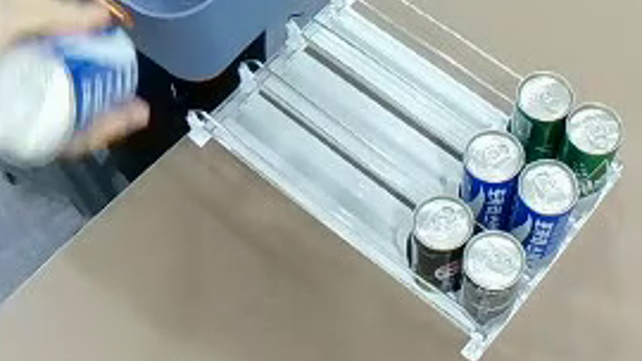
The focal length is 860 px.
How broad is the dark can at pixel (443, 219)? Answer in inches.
1.9 inches
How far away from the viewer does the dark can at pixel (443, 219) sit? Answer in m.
0.710 meters
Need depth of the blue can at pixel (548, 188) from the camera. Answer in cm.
70.5 centimeters
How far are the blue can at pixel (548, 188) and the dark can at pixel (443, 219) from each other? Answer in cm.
9.1 centimeters
